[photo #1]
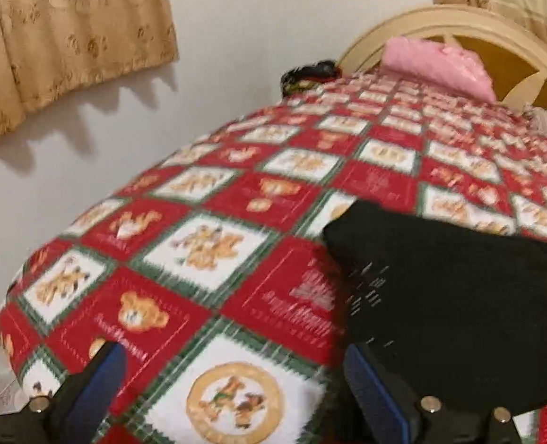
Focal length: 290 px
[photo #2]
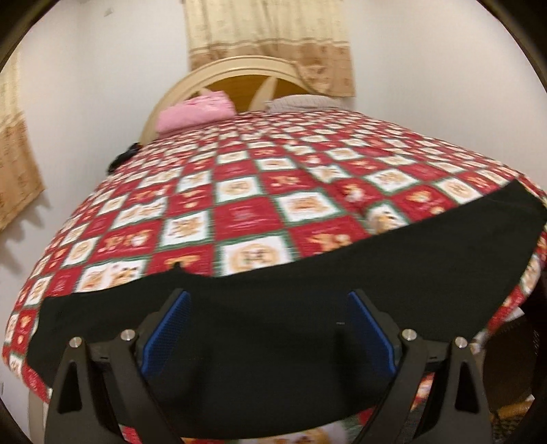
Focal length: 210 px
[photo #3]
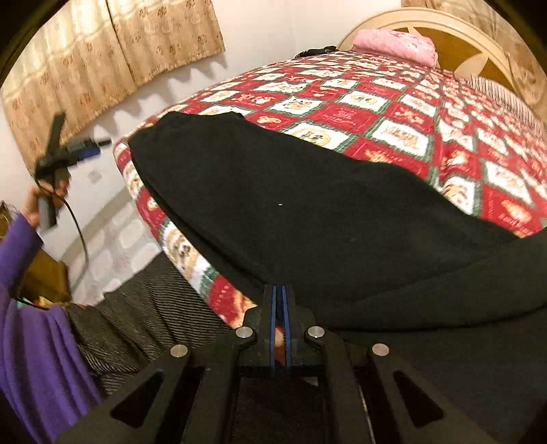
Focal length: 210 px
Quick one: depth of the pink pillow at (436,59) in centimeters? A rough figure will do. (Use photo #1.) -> 94 cm
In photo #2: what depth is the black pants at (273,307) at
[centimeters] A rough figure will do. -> 16 cm
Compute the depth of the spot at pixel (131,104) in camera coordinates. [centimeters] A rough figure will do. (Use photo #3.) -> 88 cm
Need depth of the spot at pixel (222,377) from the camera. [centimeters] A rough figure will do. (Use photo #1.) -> 13 cm
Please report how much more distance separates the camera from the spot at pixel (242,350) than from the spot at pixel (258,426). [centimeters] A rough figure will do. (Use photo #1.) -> 3 cm
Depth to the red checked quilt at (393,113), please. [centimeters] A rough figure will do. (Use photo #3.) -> 27 cm
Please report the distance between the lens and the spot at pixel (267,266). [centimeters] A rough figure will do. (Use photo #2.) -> 20 cm
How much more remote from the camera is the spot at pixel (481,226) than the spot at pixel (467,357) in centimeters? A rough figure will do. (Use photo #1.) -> 13 cm
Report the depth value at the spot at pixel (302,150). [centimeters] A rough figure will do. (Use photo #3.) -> 19 cm
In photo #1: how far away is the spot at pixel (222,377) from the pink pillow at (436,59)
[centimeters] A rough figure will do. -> 135 cm
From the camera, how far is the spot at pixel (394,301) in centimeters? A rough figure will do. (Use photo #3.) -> 10 cm
